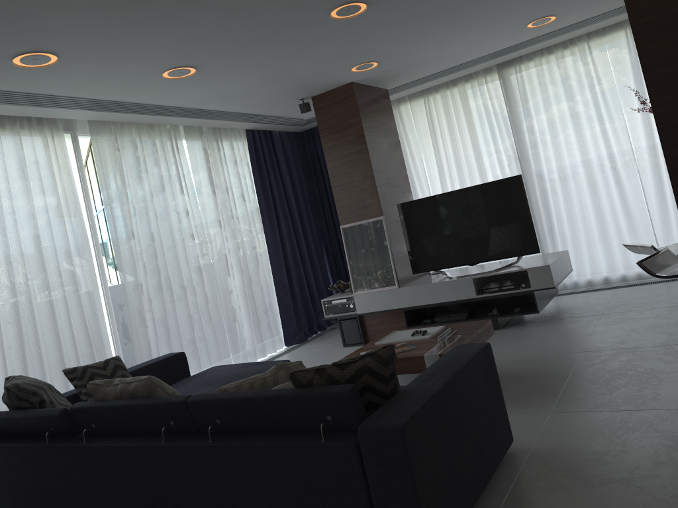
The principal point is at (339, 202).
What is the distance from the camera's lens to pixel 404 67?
5600 mm

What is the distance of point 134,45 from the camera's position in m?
3.62

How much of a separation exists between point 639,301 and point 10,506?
4.77 m

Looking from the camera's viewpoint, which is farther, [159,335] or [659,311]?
[159,335]

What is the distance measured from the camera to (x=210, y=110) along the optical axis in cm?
557

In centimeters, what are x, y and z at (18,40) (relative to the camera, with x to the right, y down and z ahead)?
(-175, -88, 320)

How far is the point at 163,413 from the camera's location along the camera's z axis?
253 centimetres

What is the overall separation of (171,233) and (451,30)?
3.11 meters

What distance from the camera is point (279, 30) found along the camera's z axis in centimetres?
391

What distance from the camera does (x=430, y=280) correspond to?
5.58 meters

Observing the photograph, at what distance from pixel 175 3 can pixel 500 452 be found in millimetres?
2759

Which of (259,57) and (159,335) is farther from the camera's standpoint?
(159,335)

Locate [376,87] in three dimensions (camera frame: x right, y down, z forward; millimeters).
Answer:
(393, -1201, 6144)

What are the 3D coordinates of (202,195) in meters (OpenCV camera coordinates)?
(-1.40, -0.07, 6.02)

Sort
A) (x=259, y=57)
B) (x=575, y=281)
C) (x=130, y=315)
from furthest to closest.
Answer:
(x=575, y=281), (x=130, y=315), (x=259, y=57)

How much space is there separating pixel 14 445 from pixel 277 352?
3632 mm

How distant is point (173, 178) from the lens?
18.9ft

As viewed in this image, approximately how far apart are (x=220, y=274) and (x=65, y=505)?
10.8 feet

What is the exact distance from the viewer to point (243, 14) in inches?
139

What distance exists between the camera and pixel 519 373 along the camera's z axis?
12.4 feet

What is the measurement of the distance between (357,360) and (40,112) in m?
3.55

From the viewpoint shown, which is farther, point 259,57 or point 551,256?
point 551,256

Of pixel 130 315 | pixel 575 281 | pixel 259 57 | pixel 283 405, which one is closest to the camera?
pixel 283 405
